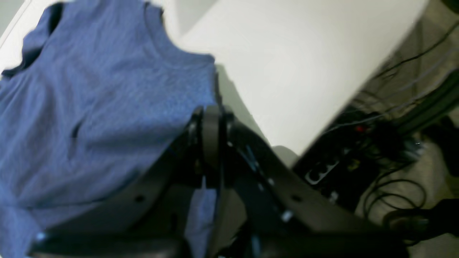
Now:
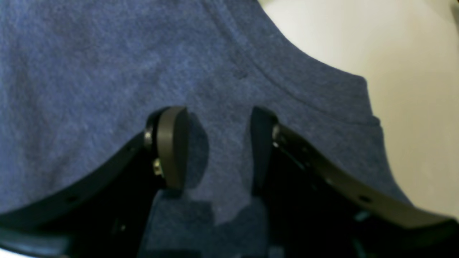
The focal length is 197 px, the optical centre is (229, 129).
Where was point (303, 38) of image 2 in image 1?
[214, 50]
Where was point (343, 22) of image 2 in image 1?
[233, 34]
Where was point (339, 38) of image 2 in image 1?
[233, 43]
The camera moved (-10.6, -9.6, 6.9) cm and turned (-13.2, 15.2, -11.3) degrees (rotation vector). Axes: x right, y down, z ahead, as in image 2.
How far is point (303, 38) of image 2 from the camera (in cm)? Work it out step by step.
Same point in image 1: (214, 50)
Lens distortion: small
Without the rotation = (214, 50) rotated by (13.2, -15.2, 11.3) degrees = (178, -23)
Shift in x = 178 - 303 = -125 px
Pixels from centre = 178 - 229 = -51 px
Depth = (focal length * move right - pixels from centre * move ahead) / shift = (197 * (-10.6) - (-51) * 6.9) / (-125) = (-2088.2 - (-351.9)) / (-125) = -1736.3 / (-125) = 13.9 cm
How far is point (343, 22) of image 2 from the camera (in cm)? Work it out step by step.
Same point in image 1: (233, 34)
Lens distortion: small
Without the rotation = (233, 34) rotated by (13.2, -15.2, 11.3) degrees = (204, -35)
Shift in x = 204 - 343 = -139 px
Pixels from centre = 204 - 229 = -25 px
Depth = (focal length * move right - pixels from centre * move ahead) / shift = (197 * (-10.6) - (-25) * 6.9) / (-139) = (-2088.2 - (-172.5)) / (-139) = -1915.7 / (-139) = 13.8 cm
